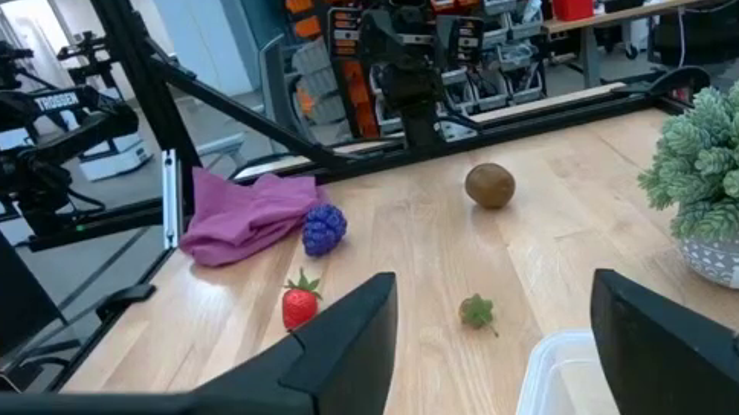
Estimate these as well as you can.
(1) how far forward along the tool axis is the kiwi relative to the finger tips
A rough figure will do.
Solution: About 431 millimetres.
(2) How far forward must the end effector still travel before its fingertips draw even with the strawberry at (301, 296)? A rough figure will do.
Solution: Looks like 291 millimetres.
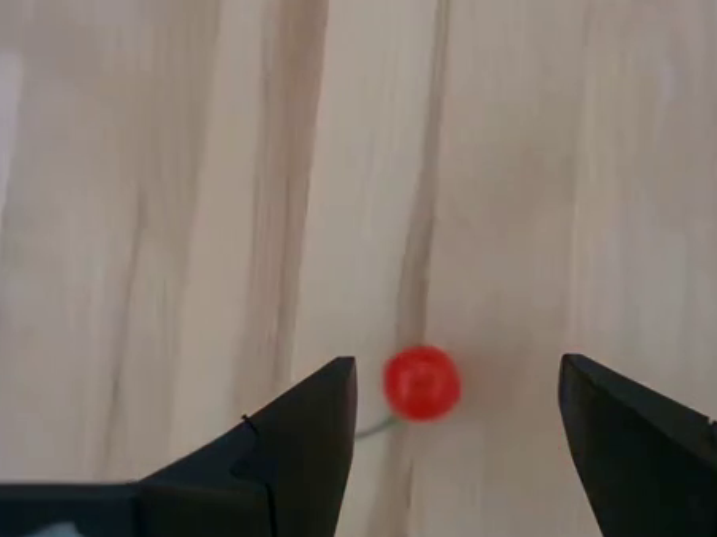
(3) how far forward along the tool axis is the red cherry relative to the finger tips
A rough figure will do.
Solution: About 43 millimetres.
